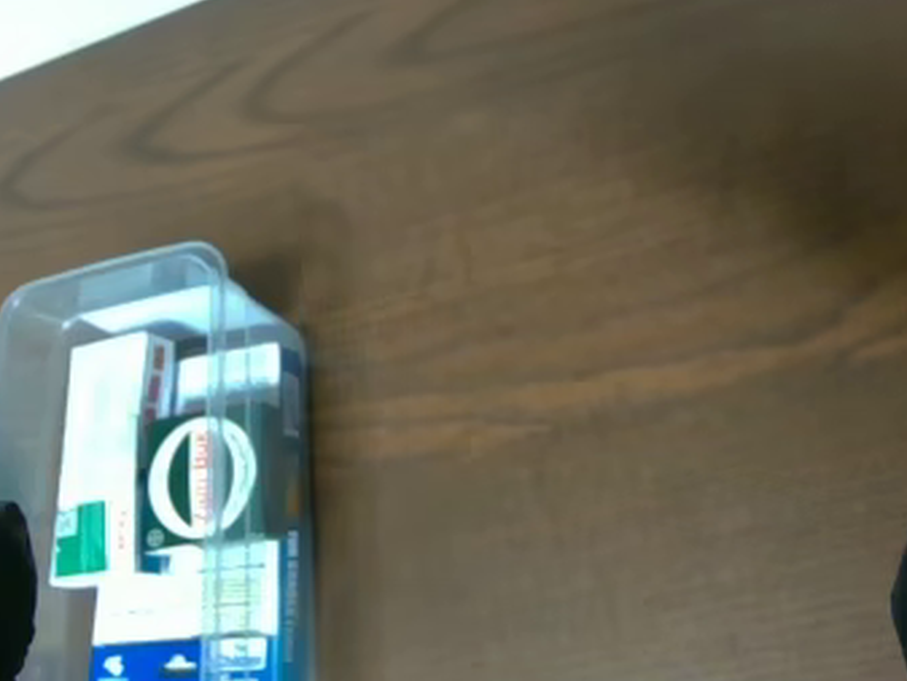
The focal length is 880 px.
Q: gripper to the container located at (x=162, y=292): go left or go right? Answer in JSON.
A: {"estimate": "left"}
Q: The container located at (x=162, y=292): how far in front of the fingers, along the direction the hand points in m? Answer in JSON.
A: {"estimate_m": 0.315}
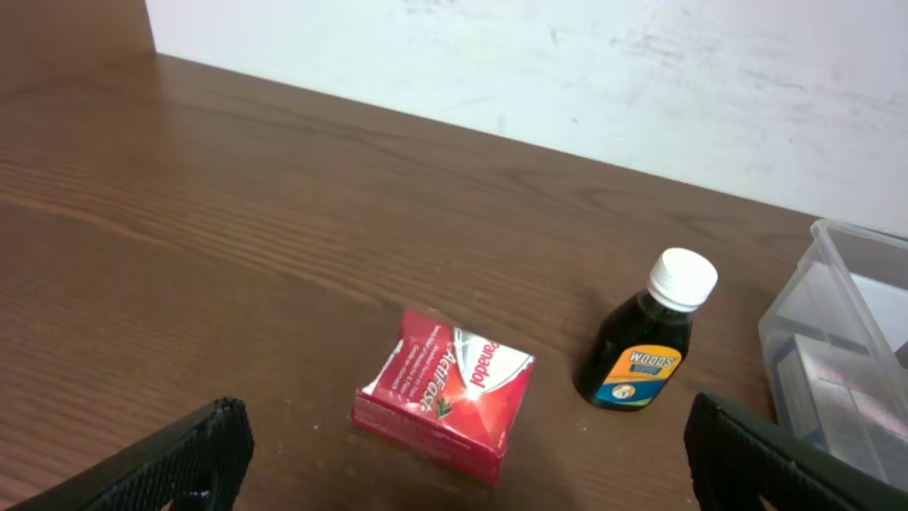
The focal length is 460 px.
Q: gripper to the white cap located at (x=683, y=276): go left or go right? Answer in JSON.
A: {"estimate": "right"}
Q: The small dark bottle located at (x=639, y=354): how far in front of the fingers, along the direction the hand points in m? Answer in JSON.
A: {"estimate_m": 0.141}
